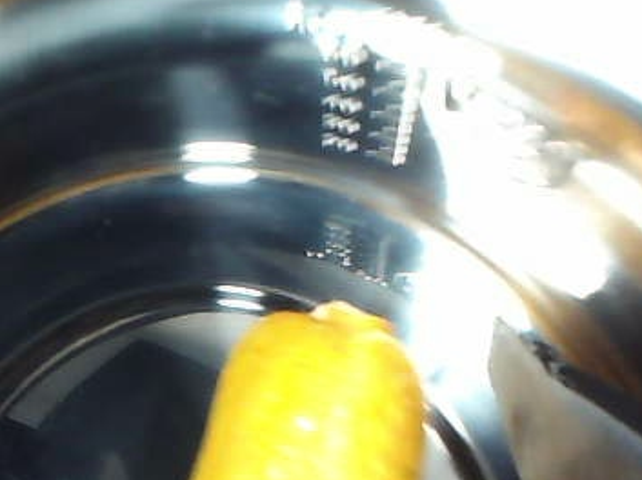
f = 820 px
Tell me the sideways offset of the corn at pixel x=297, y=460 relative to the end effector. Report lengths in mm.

right 14 millimetres

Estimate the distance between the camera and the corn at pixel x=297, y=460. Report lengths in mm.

138 millimetres

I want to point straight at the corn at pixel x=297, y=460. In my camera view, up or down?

down

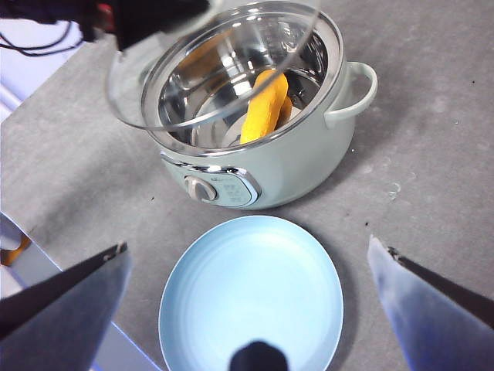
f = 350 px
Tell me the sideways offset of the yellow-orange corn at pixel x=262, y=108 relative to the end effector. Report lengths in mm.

right 12 millimetres

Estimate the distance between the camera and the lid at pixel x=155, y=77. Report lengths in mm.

434 millimetres

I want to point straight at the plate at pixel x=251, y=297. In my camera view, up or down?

down

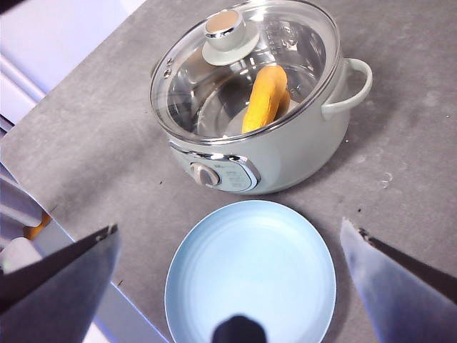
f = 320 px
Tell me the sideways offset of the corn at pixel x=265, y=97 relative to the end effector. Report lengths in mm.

right 42 millimetres

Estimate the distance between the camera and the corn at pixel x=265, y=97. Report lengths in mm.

417 millimetres

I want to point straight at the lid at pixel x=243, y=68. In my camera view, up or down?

up

